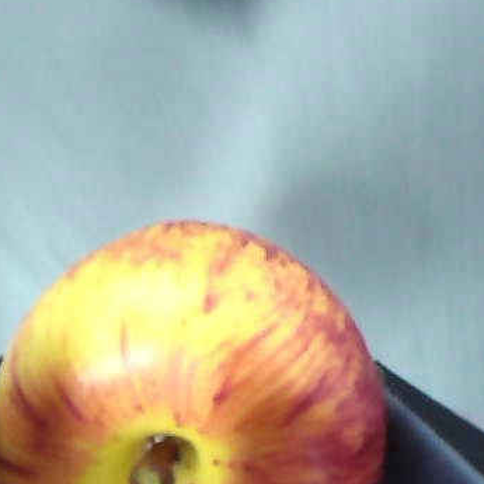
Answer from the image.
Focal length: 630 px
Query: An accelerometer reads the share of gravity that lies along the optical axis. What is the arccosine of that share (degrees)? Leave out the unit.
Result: 3
